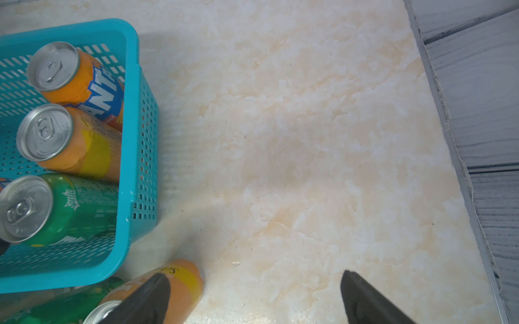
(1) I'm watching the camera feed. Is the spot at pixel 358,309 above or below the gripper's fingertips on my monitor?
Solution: Below
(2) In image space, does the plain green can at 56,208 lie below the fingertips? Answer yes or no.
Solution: No
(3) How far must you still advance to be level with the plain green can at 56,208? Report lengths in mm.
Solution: 64
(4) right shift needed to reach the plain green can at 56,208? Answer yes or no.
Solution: No
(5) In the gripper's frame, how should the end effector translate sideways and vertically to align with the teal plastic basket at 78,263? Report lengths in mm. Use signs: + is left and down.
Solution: [169, 61]
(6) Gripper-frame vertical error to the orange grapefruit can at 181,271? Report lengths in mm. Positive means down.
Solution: 104
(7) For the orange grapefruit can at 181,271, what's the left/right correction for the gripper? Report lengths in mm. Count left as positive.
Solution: 88
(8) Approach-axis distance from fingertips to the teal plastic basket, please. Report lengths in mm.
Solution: 53
